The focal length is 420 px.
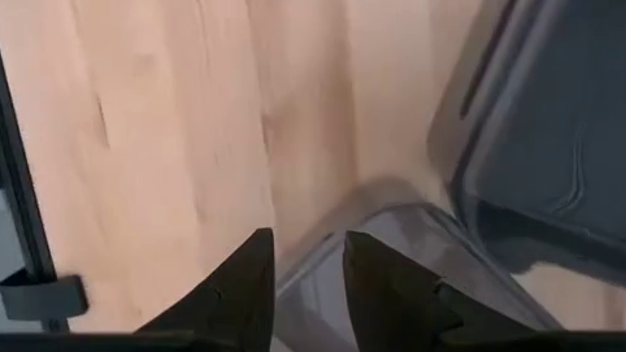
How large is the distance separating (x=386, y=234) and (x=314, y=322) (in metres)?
0.068

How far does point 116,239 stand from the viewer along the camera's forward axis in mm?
241

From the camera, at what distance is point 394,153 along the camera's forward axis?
8.93 inches

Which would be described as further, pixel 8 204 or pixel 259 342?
pixel 8 204

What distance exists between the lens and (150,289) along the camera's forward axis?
24.6cm

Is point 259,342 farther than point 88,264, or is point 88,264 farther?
point 88,264

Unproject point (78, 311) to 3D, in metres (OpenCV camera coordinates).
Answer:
(-0.146, 0.084, 0.249)

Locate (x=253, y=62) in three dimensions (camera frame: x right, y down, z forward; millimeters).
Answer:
(-32, -60, 219)

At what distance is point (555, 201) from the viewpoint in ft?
0.742

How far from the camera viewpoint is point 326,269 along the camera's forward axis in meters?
0.241

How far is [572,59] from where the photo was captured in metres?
0.210

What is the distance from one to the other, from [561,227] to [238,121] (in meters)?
0.178

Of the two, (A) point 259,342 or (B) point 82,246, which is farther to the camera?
(B) point 82,246

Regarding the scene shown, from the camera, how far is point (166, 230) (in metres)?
0.239

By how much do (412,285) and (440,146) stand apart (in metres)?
0.162

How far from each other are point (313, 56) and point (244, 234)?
4.13 inches

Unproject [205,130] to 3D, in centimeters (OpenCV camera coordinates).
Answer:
(-5.9, -2.5, 22.7)

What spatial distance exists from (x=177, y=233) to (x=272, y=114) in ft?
0.290

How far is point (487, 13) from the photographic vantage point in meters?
0.212

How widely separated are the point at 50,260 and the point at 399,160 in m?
0.217

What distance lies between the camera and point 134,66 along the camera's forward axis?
8.69 inches
